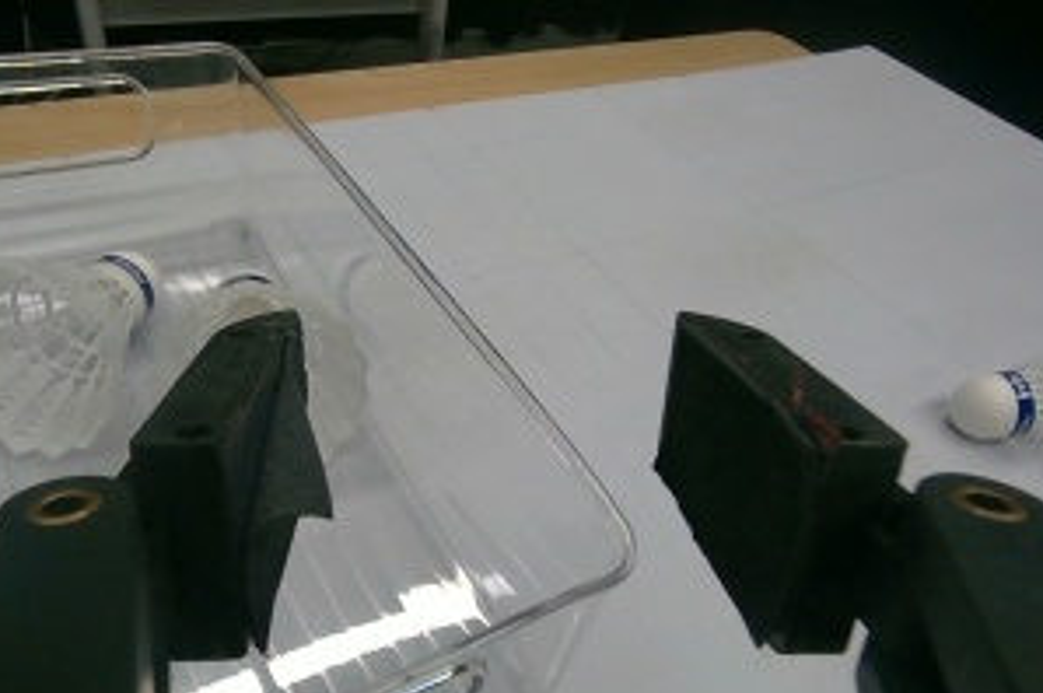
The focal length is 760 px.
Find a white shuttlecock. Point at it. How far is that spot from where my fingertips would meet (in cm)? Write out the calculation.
Where the fingertips would meet: at (482, 387), depth: about 10.8 cm
White shuttlecock: at (19, 327), depth: about 24.2 cm
Ahead = object depth - fingertip depth = 24.2 - 10.8 = 13.4 cm
Right of the fingertips: about -14.3 cm
Down from the fingertips: about -2.5 cm
Total distance = sqrt(ahead^2 + right^2 + down^2) = sqrt(13.4^2 + (-14.3)^2 + (-2.5)^2) = 19.8 cm
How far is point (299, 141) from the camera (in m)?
0.248
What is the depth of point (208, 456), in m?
0.077
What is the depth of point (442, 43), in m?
1.727
